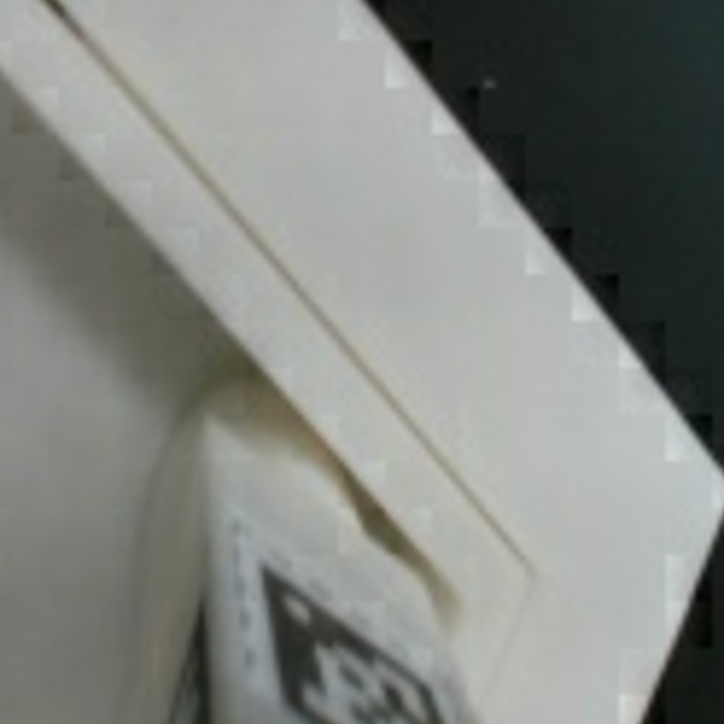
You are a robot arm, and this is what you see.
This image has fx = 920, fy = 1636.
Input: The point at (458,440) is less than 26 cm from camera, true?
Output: Yes.
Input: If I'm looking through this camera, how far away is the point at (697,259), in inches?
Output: Around 6.2 in.
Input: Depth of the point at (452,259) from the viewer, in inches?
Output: Around 4.7 in.
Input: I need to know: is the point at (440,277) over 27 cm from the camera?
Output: No.
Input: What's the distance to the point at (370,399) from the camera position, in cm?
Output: Around 12.0 cm.
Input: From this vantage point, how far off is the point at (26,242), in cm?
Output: Around 13.4 cm.
